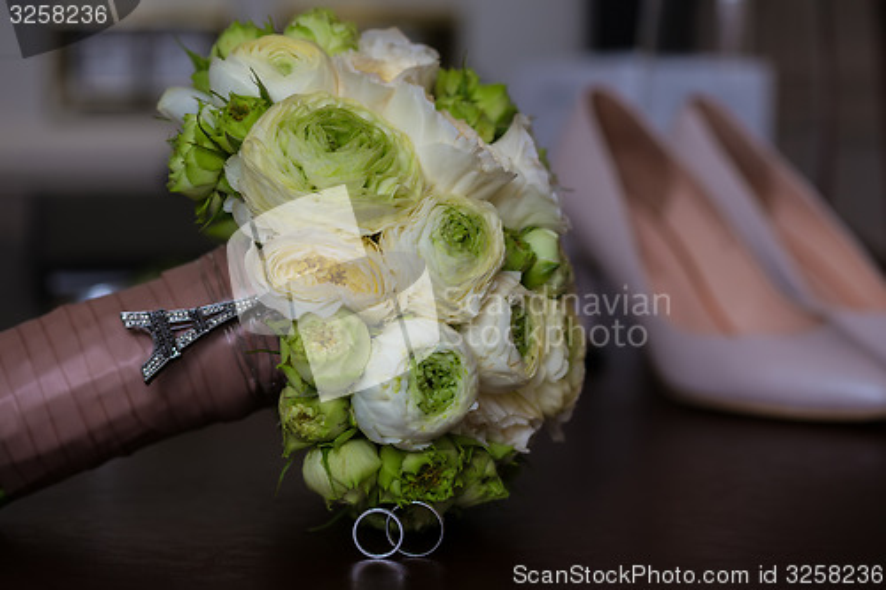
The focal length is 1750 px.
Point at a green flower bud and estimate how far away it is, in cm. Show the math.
Pixel: (330, 351)
Opposite edges: (321, 395), (341, 309)
Span in the image = √((341 - 321)² + (395 - 309)²) = 88 px
Physical span ≈ 3.2 cm
Distance = focal length × physical span / span in the image = 1750 × 3.2 / 88 = 63.6 cm
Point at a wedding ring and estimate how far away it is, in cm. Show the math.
Pixel: (403, 532)
Opposite edges: (388, 537), (442, 525)
Span in the image = √((442 - 388)² + (537 - 525)²) = 55 px
Physical span ≈ 2.1 cm
Distance = focal length × physical span / span in the image = 1750 × 2.1 / 55 = 66.8 cm
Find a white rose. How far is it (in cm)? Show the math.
Pixel: (433, 137)
Opposite edges: (342, 73), (498, 190)
Span in the image = √((498 - 342)² + (190 - 73)²) = 195 px
Physical span ≈ 7.3 cm
Distance = focal length × physical span / span in the image = 1750 × 7.3 / 195 = 65.5 cm
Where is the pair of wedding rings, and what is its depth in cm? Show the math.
Pixel: (397, 532)
Opposite edges: (353, 535), (442, 528)
Span in the image = √((442 - 353)² + (535 - 528)²) = 89 px
Physical span ≈ 3.5 cm
Distance = focal length × physical span / span in the image = 1750 × 3.5 / 89 = 68.8 cm
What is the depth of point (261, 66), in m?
0.667
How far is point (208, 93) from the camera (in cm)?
68.8
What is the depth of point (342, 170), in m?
0.636
